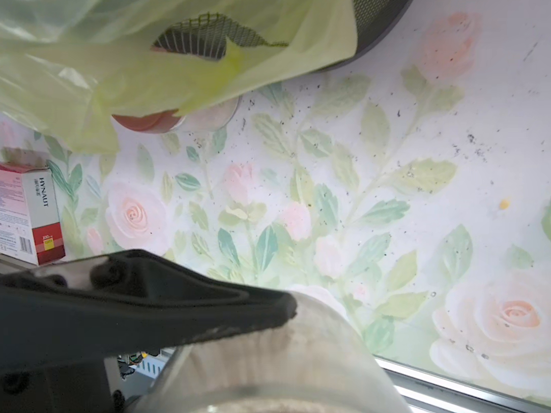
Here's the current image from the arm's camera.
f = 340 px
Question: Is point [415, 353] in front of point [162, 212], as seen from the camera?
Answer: yes

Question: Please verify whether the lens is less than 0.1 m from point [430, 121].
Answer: no

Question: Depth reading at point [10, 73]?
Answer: 0.117 m

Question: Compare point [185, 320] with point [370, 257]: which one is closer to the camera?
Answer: point [185, 320]

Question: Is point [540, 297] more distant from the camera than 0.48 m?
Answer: no

